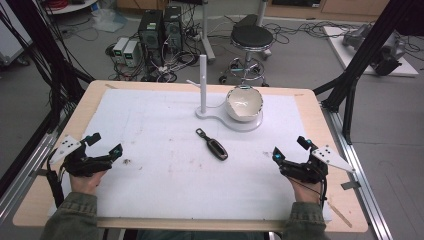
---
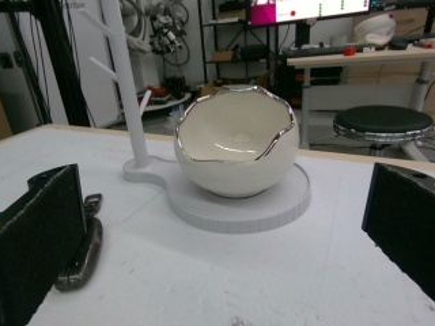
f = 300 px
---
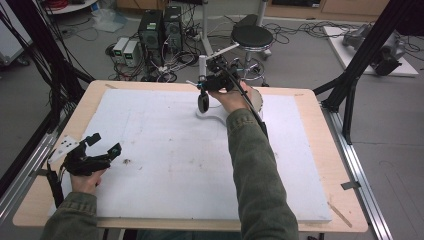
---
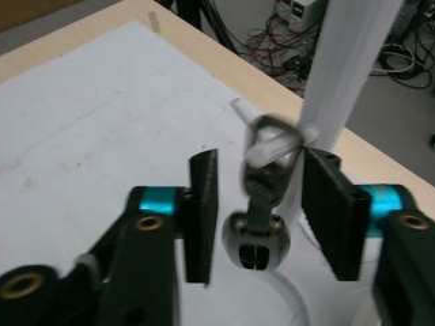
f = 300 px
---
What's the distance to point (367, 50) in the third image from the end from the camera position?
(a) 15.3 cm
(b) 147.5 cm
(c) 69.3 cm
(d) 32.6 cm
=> (b) 147.5 cm
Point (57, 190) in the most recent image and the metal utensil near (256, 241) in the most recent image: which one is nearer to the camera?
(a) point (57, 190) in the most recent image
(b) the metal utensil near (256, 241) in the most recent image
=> (b) the metal utensil near (256, 241) in the most recent image
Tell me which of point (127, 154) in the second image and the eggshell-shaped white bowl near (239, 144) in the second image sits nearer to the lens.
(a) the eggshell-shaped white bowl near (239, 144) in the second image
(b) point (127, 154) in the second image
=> (a) the eggshell-shaped white bowl near (239, 144) in the second image
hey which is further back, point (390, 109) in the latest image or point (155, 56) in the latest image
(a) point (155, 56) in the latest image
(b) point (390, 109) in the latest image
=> (b) point (390, 109) in the latest image
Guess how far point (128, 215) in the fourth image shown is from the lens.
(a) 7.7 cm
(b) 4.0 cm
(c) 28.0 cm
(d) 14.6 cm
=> (a) 7.7 cm
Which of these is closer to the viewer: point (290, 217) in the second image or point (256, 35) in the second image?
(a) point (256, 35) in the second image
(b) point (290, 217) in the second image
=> (b) point (290, 217) in the second image
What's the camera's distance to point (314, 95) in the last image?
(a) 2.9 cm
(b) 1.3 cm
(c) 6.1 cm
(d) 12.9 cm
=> (d) 12.9 cm
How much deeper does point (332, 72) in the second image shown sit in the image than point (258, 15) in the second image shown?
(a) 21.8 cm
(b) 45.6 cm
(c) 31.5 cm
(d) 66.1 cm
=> (d) 66.1 cm
